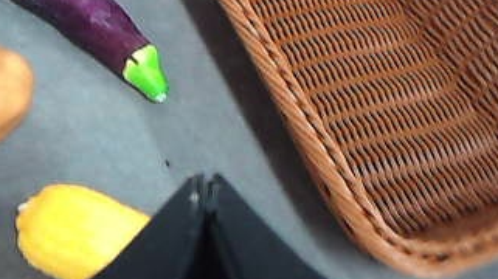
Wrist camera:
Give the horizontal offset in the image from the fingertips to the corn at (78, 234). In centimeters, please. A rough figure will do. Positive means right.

-6

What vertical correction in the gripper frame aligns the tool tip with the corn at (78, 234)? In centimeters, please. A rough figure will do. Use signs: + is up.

-12

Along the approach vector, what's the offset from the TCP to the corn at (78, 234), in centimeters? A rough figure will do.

15

